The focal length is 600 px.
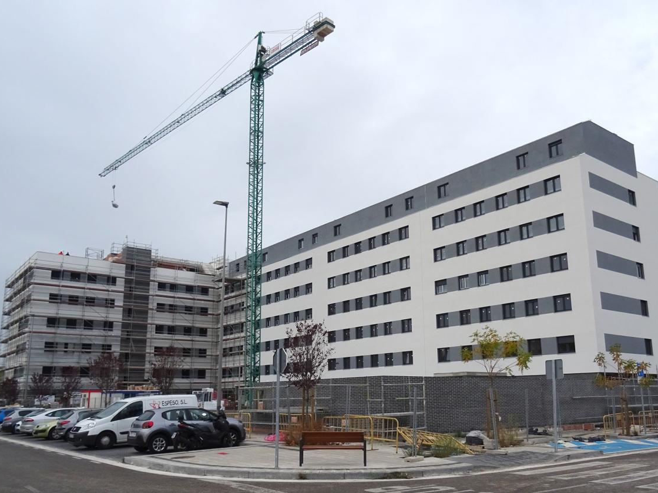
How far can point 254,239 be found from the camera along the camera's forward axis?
209ft

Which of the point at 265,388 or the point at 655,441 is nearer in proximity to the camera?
the point at 655,441

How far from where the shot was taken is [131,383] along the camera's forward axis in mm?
68246

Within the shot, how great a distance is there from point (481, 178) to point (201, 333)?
45338 mm

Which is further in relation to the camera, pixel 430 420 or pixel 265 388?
pixel 265 388

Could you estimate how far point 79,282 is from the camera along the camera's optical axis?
67621mm

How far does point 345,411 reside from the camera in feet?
82.2

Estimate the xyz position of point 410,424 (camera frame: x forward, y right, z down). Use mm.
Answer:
(23092, 3164, 6883)

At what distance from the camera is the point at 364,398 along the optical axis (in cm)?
2383

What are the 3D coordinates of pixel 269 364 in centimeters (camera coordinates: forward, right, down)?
(6179, -608, 1214)

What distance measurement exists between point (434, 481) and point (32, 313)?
60068 mm

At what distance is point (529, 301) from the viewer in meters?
37.7

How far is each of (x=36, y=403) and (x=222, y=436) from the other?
148 feet

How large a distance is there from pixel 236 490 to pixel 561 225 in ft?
98.9

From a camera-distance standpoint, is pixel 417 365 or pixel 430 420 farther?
pixel 417 365

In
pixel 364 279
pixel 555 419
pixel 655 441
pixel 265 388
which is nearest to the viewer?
pixel 555 419

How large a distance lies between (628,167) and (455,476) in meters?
32.8

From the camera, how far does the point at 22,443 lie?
25847mm

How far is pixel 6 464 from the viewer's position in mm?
16833

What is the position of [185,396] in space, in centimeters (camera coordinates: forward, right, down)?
(2574, -613, 643)

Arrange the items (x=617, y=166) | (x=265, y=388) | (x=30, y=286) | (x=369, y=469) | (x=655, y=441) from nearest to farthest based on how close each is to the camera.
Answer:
(x=369, y=469), (x=655, y=441), (x=265, y=388), (x=617, y=166), (x=30, y=286)

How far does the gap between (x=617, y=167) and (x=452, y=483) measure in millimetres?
32057

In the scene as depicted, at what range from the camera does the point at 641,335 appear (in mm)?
36979
